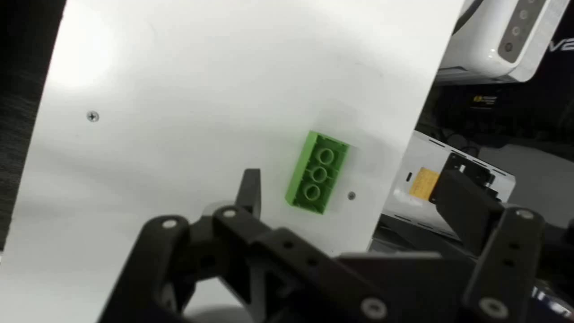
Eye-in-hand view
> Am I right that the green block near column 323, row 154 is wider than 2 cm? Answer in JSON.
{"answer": true}
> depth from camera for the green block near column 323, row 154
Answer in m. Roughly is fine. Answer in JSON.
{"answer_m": 0.28}
